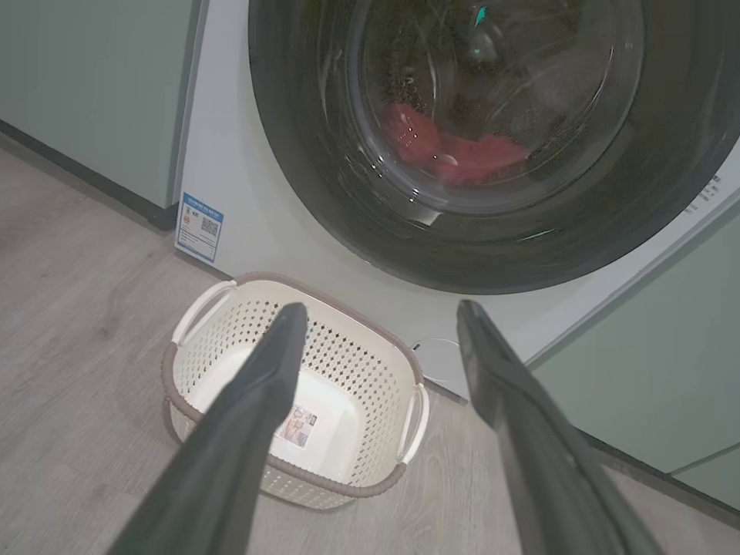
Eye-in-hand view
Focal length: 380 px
Query: What's the camera depth reading for the point at 399,391? Tell me briefly.
Result: The point at 399,391 sits about 0.57 m away.
Query: Can you measure the point at 399,391 to the point at 215,323? Tell me briefly.
Result: Best guess: 0.28 m.
Query: what is distance between the point at 398,477 and the point at 737,189
Tell me briefly.
Result: I get 0.51 m.
Query: Let me know the depth of the point at 737,189. Tell me briefly.
Result: Depth: 0.39 m.
Query: Along the viewing direction, how far away is the point at 398,477? Tell me briefly.
Result: It's roughly 0.44 m from the lens.
